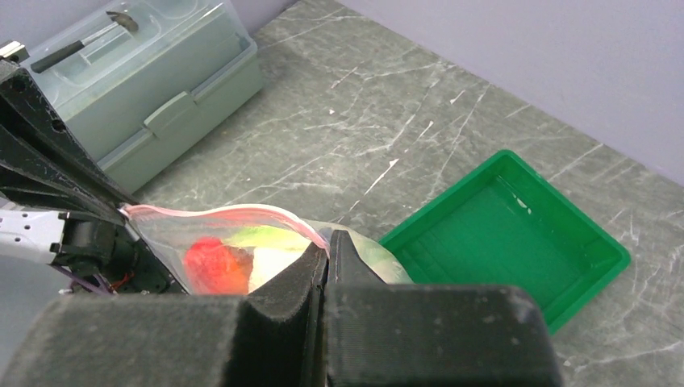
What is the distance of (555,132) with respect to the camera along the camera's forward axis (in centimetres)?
67.3

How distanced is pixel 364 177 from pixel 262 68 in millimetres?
377

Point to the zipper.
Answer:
(225, 212)

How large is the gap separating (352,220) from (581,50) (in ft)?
1.548

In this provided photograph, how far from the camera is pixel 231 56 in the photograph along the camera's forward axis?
66.7 centimetres

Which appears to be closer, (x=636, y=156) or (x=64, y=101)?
(x=64, y=101)

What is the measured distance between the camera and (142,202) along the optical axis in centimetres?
67.3

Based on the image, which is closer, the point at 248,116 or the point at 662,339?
the point at 662,339

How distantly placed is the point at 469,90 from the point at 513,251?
350 millimetres

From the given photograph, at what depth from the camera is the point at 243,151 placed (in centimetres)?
71.0

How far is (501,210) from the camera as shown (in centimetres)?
60.9

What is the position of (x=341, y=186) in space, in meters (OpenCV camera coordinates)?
(-0.013, -0.010, 0.657)

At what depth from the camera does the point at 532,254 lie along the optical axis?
1.876ft

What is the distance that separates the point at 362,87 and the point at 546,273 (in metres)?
0.502

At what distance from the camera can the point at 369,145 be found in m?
0.692

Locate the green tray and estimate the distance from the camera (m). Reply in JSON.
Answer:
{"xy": [507, 234], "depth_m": 0.590}

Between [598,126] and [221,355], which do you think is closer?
[221,355]

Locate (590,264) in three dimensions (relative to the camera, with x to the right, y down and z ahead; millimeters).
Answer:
(387, 116, 553)

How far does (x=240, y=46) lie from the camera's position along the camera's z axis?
674 mm
